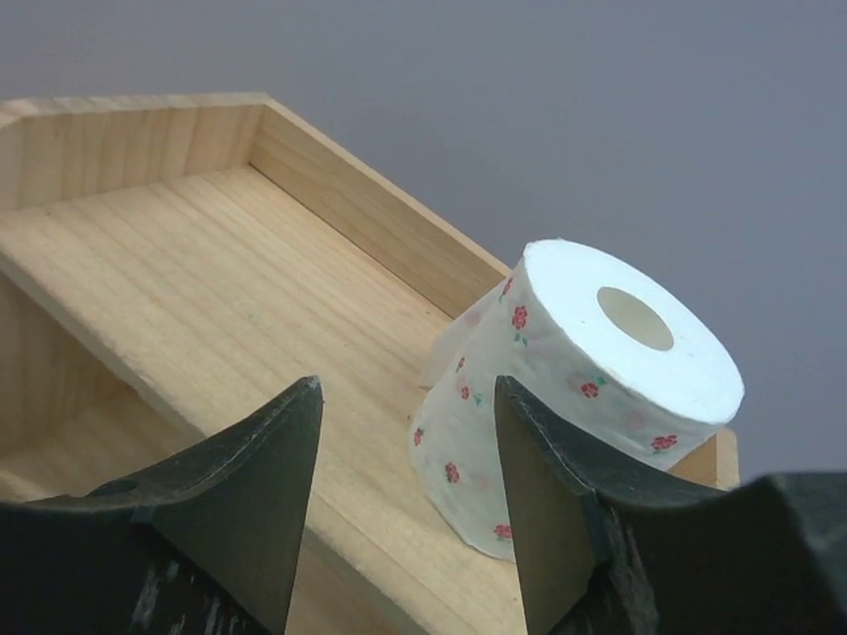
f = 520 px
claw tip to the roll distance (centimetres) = 7.7
